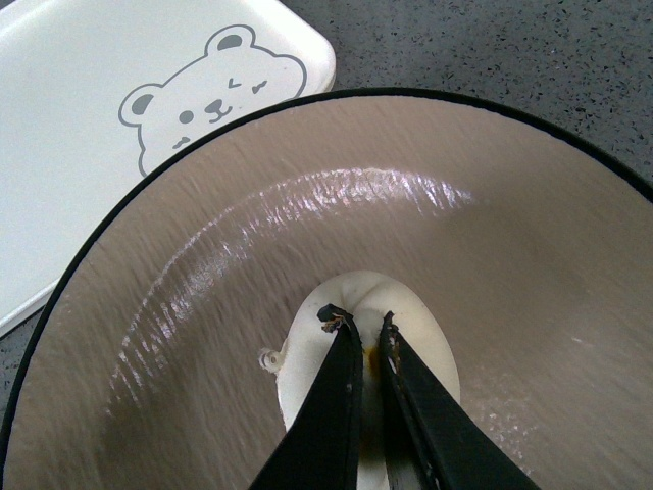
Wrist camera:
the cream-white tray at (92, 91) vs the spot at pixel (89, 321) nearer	spot at pixel (89, 321)
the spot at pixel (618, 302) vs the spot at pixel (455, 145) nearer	spot at pixel (618, 302)
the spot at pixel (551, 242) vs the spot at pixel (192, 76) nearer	spot at pixel (551, 242)
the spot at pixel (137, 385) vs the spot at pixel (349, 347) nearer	spot at pixel (349, 347)
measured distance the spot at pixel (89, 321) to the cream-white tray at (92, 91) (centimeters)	19.9
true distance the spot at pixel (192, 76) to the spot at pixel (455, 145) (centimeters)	18.7
